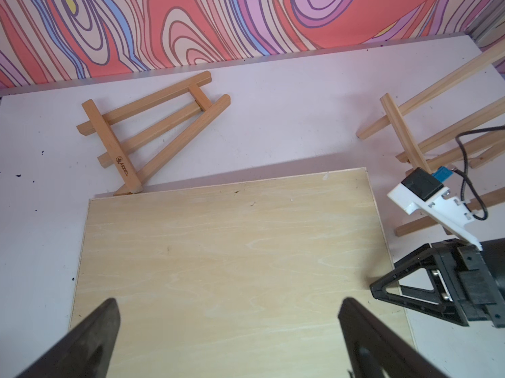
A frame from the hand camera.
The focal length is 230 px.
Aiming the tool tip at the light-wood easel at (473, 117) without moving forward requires 326 millimetres to the right and 26 millimetres up.
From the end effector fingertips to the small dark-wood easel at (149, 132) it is 402 millimetres.
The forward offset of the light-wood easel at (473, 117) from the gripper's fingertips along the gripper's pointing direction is 242 millimetres.
